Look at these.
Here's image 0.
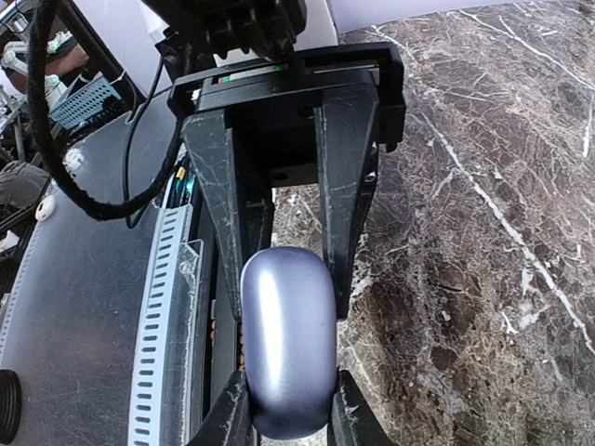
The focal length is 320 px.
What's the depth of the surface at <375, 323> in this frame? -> approximately 21 cm
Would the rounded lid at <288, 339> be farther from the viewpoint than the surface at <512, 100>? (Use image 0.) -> no
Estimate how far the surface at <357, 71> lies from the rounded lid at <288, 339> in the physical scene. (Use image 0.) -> approximately 9 cm
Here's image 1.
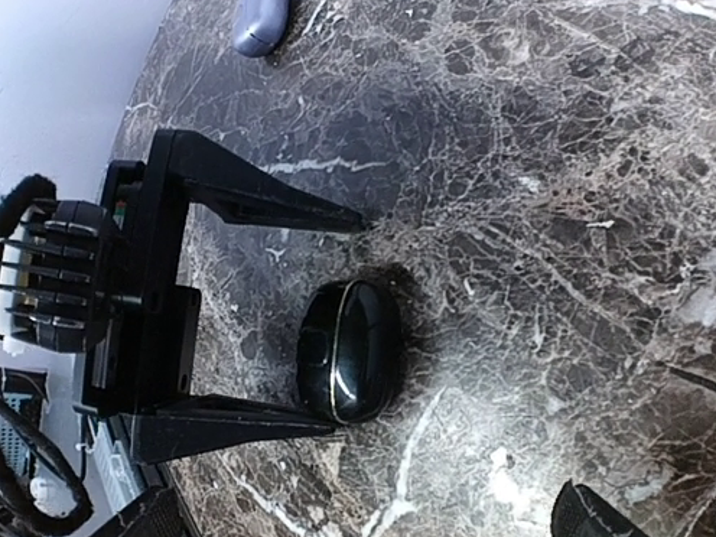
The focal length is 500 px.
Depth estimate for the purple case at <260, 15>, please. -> approximately 28 cm
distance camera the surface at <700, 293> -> approximately 11 cm
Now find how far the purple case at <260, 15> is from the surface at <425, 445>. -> approximately 26 cm
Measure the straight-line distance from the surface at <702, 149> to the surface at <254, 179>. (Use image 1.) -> approximately 15 cm
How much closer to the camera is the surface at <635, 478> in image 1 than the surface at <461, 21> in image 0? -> 27 cm
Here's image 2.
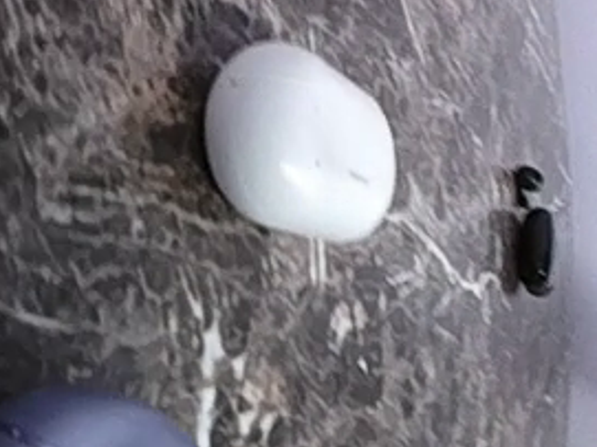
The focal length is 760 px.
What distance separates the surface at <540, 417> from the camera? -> approximately 57 cm
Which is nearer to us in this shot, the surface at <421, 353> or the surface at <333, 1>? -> the surface at <333, 1>
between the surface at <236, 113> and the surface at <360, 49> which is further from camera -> the surface at <360, 49>
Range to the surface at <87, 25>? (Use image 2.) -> approximately 13 cm
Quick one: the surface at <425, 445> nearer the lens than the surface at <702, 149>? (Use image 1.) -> no
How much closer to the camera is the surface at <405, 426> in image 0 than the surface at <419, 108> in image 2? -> 13 cm
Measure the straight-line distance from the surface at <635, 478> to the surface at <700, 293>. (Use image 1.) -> approximately 5 cm
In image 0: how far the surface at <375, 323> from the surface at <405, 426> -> approximately 7 cm
